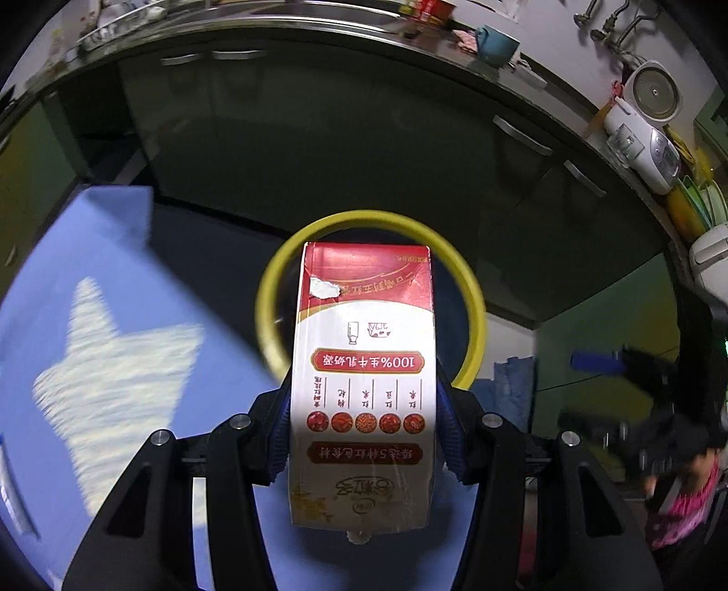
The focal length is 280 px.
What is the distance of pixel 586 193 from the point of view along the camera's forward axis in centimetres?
46.2

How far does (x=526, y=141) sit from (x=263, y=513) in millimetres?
667

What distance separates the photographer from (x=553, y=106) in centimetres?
39.1

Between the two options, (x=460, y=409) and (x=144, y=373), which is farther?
(x=144, y=373)

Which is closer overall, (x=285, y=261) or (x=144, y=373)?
(x=144, y=373)

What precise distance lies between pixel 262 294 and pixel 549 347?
3.737 ft

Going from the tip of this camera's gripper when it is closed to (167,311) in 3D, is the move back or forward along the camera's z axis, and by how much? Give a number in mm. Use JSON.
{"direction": "forward", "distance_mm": 50}

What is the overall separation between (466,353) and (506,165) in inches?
18.06

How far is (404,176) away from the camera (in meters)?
0.63

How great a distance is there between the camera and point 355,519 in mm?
78

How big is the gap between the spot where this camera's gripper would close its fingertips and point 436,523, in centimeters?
15.1

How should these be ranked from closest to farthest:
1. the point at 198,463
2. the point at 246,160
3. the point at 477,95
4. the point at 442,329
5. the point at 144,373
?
the point at 198,463, the point at 144,373, the point at 442,329, the point at 477,95, the point at 246,160

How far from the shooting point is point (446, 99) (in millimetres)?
414

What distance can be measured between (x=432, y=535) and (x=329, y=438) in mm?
163

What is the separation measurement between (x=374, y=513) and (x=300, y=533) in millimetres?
117

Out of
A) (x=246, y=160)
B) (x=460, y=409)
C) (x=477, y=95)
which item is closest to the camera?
(x=460, y=409)

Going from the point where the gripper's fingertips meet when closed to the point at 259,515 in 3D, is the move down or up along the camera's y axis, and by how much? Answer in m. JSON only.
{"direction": "down", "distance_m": 0.114}

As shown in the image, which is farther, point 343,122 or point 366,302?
point 343,122

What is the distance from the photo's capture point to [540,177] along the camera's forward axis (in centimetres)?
48.9

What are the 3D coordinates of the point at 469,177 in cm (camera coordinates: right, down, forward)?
(24.8, -28.1, 56.8)

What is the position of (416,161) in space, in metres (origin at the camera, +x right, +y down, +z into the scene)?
(0.125, -0.316, 0.576)

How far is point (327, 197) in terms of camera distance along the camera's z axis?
769 millimetres

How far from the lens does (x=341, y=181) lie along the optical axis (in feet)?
2.29

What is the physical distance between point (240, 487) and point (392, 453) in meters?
0.05

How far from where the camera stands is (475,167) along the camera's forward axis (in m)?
0.54

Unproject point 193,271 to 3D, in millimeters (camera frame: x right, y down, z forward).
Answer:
(-624, -106, 906)

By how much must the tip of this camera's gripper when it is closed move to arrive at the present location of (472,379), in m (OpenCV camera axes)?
(0.113, 0.045, 0.129)
